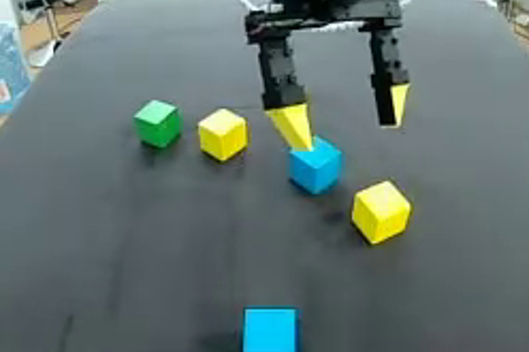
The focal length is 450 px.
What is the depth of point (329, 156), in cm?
35.7
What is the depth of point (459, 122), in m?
0.442
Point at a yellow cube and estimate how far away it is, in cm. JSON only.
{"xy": [378, 208], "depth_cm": 32.3}
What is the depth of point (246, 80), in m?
0.477
